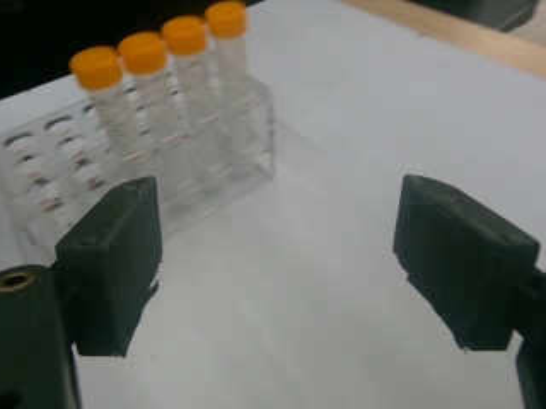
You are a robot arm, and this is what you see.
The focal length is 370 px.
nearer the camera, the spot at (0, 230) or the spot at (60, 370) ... the spot at (60, 370)
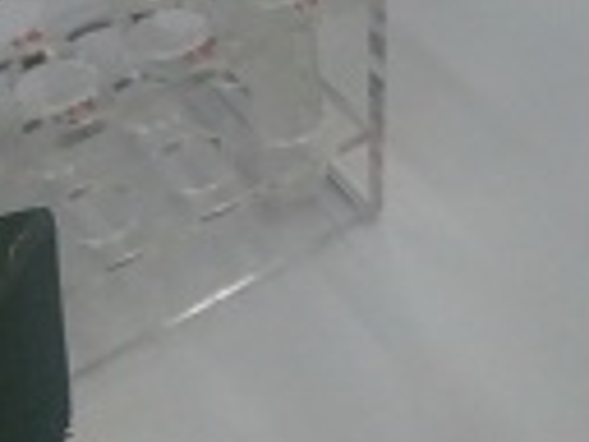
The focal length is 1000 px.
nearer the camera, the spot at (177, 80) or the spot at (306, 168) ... the spot at (177, 80)
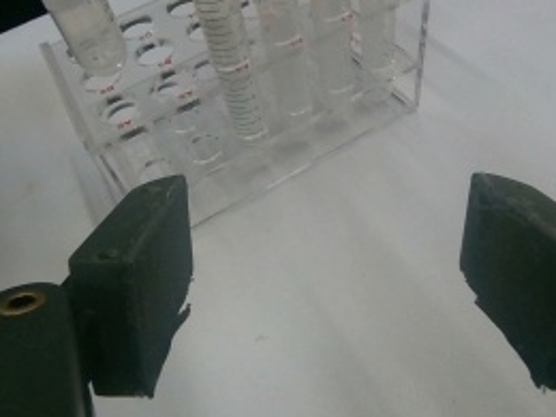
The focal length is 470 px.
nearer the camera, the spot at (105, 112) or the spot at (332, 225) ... the spot at (105, 112)
